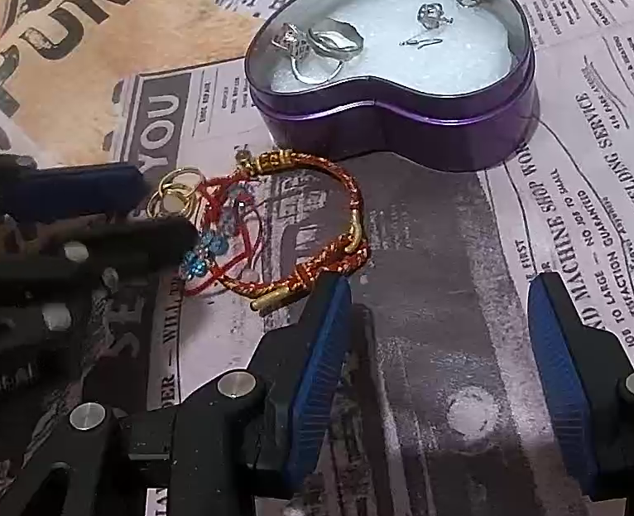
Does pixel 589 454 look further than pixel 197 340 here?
No

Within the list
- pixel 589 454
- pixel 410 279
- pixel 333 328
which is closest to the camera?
pixel 589 454

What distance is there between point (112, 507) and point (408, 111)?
13.1 centimetres

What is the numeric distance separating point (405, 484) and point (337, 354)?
0.04 meters

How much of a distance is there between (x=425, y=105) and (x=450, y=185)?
2.9 centimetres

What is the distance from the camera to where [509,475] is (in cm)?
10.8

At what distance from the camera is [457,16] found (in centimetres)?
16.9

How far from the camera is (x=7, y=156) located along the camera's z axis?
0.16 meters

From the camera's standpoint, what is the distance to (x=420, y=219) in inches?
6.05

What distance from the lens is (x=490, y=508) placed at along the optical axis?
0.11 meters

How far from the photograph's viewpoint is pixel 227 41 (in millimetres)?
223

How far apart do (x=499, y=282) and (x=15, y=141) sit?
20.6 cm

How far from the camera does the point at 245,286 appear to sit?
157 millimetres

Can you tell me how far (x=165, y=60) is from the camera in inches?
8.80

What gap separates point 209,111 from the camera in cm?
20.7

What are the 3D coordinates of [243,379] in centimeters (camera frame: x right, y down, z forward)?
(-1.3, 2.1, 8.8)

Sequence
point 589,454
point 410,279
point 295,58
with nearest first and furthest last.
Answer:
point 589,454
point 410,279
point 295,58

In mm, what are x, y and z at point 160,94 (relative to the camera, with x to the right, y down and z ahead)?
(-73, -69, 215)

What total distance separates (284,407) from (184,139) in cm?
14.6

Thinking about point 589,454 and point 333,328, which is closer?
point 589,454

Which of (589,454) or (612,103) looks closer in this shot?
(589,454)

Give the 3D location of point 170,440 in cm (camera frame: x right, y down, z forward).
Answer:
(-2.6, 3.1, 8.0)

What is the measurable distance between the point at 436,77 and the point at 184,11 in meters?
0.14
